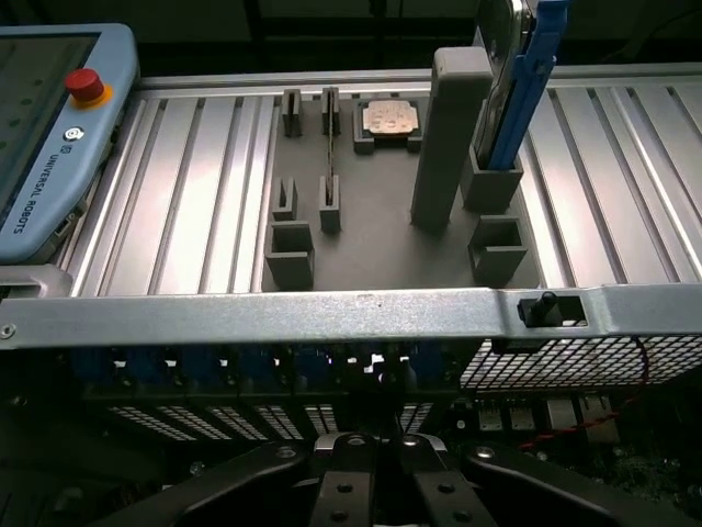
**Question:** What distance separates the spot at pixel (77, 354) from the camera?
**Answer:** ~154 mm

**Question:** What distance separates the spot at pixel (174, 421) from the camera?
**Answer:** ~200 mm

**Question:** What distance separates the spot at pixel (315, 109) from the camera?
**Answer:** ~429 mm

